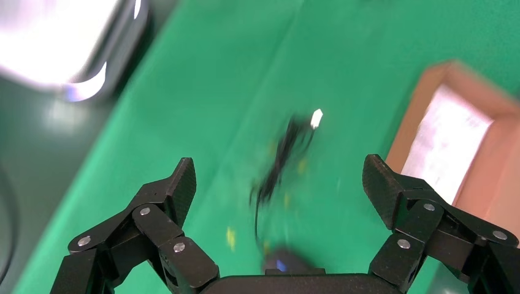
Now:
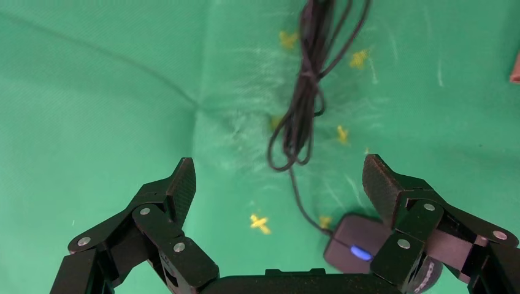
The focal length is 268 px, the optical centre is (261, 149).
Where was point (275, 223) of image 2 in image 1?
[239, 242]
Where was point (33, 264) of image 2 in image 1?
hidden
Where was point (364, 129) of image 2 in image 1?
[298, 202]
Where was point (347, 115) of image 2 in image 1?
[291, 193]
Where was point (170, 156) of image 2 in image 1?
[197, 188]
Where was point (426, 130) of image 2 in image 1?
[330, 212]
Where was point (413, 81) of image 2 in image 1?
[327, 185]
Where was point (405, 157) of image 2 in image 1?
[317, 223]
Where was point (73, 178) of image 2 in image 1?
hidden
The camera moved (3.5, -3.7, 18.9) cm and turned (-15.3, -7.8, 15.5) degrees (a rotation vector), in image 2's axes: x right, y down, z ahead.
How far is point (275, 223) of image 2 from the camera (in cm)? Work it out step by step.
Match in image 1: (239, 242)
Lens distortion: small
Without the rotation = (239, 242) rotated by (15.3, 7.8, -15.5) degrees = (291, 165)
Shift in y = 165 - 223 = -58 px
Pixels from centre = 165 - 149 = 16 px
Depth = (focal length * move down - pixels from centre * move ahead) / shift = (268 * (-3.7) - 16 * 18.9) / (-58) = (-991.6 - 302.4) / (-58) = -1294 / (-58) = 22.3 cm
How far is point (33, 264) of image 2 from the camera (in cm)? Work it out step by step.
Match in image 1: hidden, so can't triangulate
Estimated depth ~ 20.9 cm
